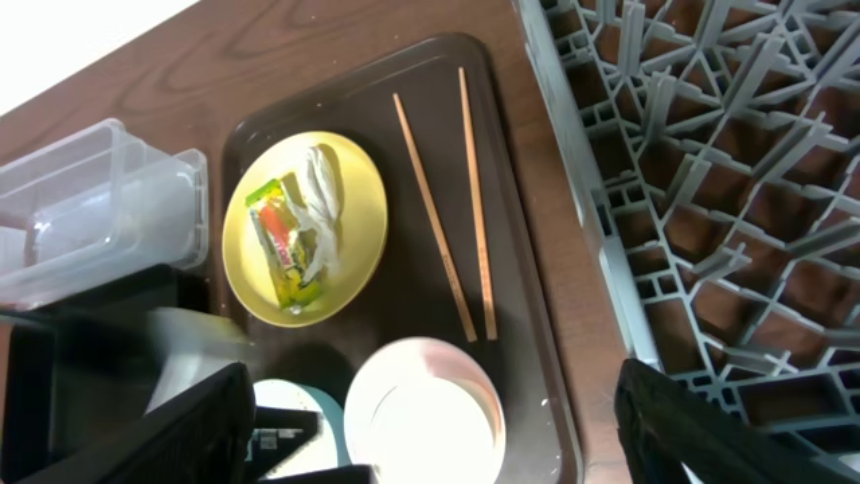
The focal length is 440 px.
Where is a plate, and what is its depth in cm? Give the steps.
Location: (363, 222)
Opposite edges: (305, 133), (305, 324)
Size in pixels = 324 - 133 = 191 px
Actual size ≈ 18.2 cm
Distance from the camera = focal length · actual size / size in pixels = 440 · 18.2 / 191 = 41.9 cm
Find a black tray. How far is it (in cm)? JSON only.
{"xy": [401, 308], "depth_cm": 37.2}
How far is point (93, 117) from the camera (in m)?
0.604
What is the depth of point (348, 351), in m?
0.382
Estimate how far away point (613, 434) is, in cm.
29.6
